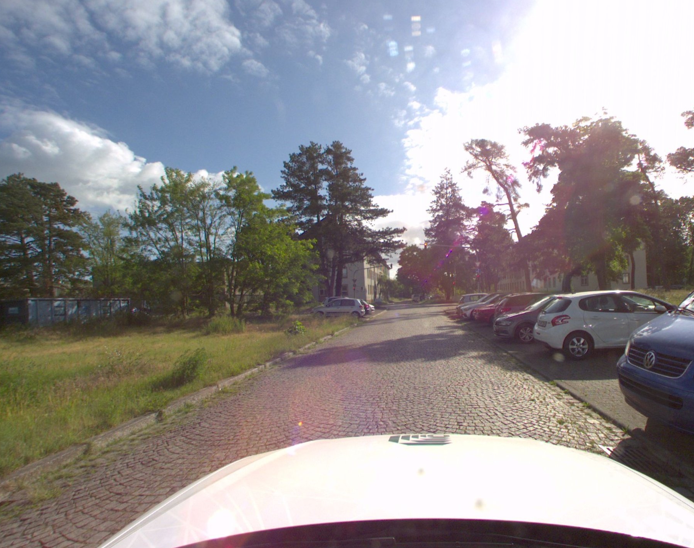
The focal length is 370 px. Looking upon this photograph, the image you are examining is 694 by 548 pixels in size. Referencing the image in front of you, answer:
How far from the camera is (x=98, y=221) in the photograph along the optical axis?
5565cm

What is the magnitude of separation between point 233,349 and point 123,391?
482 centimetres

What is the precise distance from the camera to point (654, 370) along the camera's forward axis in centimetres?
313

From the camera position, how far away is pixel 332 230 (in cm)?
4505

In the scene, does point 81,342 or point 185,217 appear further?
point 185,217

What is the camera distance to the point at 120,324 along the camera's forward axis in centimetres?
2325

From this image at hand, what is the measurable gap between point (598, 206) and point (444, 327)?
15.5 m

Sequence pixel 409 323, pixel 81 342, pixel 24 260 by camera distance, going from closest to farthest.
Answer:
pixel 81 342
pixel 409 323
pixel 24 260

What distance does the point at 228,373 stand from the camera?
26.4ft

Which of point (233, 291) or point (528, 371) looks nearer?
point (528, 371)

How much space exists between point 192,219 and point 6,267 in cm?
4604

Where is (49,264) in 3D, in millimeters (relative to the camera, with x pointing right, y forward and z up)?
(-40778, 61371, 1071)

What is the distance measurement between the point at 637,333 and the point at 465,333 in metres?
11.0

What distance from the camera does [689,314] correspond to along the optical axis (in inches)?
132

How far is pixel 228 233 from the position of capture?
28.1 meters

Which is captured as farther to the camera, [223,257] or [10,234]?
[10,234]

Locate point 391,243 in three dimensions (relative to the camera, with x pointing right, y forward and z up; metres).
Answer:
(5.67, 45.03, 3.64)

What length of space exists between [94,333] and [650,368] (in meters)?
22.6

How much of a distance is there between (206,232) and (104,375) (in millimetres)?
19460

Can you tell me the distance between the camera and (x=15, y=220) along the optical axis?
53752 millimetres

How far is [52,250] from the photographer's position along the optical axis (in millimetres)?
53922

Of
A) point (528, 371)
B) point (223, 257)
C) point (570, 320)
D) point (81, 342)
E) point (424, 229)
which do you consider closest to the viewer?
point (528, 371)

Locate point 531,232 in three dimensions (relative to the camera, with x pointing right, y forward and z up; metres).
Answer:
(13.61, 25.52, 3.08)
